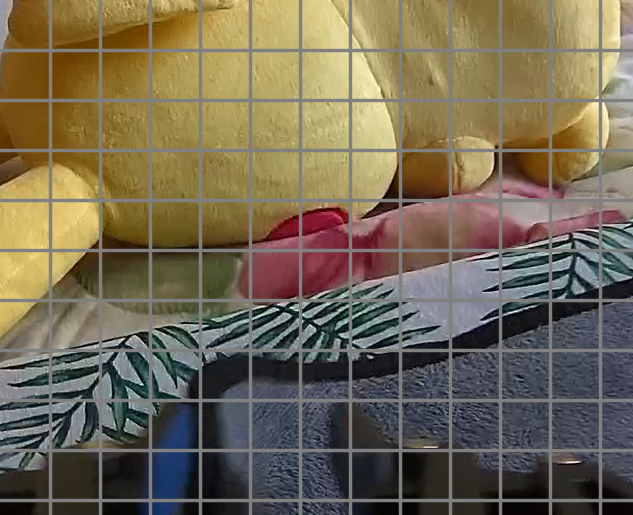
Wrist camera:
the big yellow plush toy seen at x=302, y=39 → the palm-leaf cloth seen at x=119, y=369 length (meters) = 0.18
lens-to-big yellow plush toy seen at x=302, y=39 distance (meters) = 0.31
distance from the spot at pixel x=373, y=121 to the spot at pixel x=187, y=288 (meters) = 0.13
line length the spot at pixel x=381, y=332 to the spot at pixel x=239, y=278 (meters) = 0.09
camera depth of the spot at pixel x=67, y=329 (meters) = 0.28
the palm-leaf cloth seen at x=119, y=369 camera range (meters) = 0.23
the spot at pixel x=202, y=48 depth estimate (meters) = 0.28
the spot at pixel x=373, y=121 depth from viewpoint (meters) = 0.33
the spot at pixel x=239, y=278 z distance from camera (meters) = 0.31
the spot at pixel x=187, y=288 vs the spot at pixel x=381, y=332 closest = spot at pixel x=381, y=332
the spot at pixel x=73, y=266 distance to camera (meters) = 0.29
